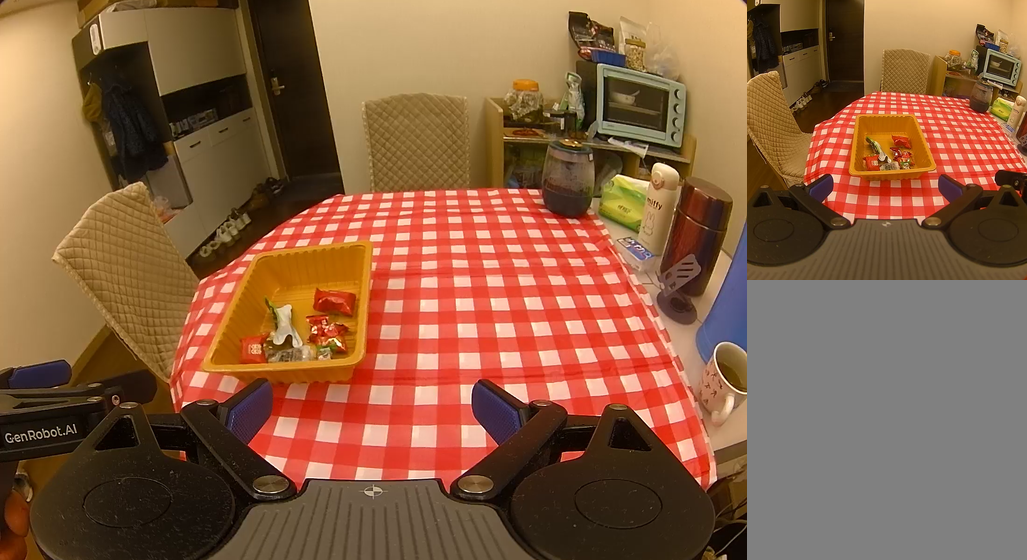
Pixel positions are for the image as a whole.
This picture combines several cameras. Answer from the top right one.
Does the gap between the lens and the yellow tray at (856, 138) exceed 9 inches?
yes
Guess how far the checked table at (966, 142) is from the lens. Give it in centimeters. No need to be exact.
58
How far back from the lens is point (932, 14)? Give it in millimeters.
1203
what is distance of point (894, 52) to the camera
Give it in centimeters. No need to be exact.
129
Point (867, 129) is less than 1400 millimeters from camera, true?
yes
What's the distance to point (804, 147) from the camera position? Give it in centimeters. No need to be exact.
103
